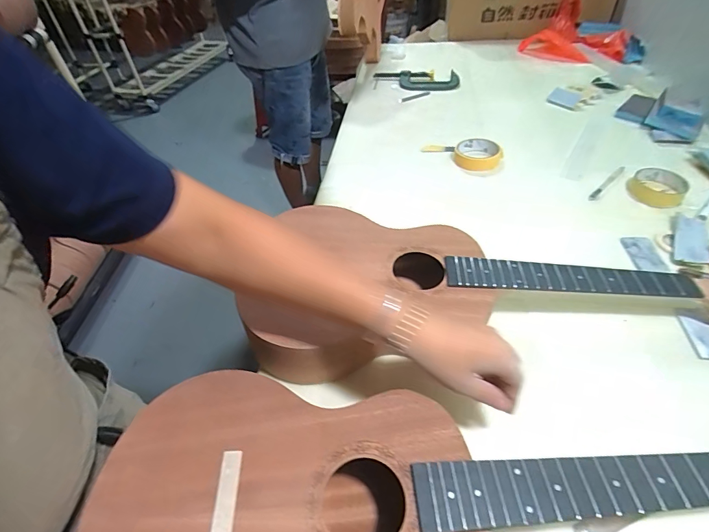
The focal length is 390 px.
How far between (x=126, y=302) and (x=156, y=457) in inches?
19.07

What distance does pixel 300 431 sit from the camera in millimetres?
334

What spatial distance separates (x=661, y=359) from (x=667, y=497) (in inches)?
8.13

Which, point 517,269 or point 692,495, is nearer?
point 692,495

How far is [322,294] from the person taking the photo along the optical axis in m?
0.330

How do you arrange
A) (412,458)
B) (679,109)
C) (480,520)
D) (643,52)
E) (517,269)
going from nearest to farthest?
(480,520) < (412,458) < (517,269) < (679,109) < (643,52)

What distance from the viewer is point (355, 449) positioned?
324 millimetres

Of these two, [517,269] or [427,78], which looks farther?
[427,78]

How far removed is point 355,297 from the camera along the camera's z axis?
1.075 ft

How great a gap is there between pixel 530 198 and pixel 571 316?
0.272m

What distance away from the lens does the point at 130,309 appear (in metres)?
0.724

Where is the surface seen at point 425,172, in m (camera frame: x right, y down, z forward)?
(0.152, -0.199, 0.832)

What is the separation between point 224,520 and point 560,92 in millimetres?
1027

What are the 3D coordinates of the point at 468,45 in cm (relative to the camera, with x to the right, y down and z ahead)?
(36.5, -70.5, 124.7)

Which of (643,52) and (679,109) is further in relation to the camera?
(643,52)

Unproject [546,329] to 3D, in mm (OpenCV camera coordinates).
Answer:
(243, 81, 492)

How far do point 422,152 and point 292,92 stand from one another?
0.634 m

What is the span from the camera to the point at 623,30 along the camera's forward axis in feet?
3.409

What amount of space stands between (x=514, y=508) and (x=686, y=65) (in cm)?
111.2

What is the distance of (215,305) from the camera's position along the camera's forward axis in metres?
0.733

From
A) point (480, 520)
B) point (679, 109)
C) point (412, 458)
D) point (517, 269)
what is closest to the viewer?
point (480, 520)

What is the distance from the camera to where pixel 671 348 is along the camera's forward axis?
1.492 feet

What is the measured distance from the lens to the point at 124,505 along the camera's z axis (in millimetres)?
298
